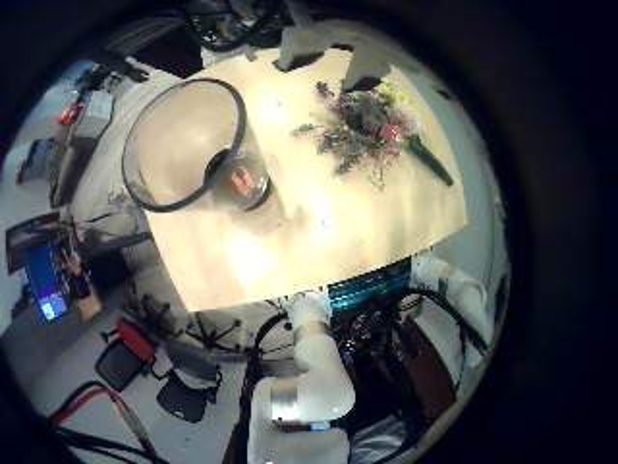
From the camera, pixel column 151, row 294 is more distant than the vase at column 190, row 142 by 136 cm.
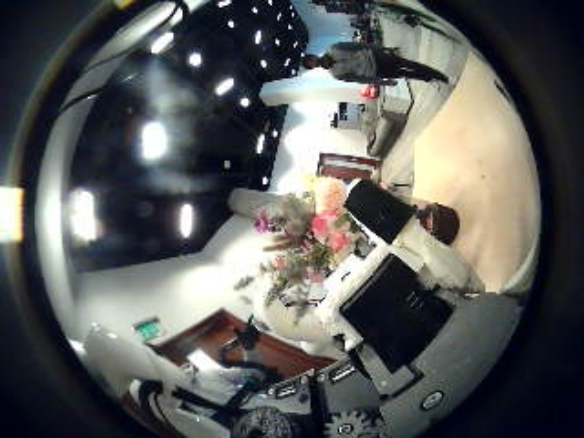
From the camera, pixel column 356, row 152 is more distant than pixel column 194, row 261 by 148 cm.
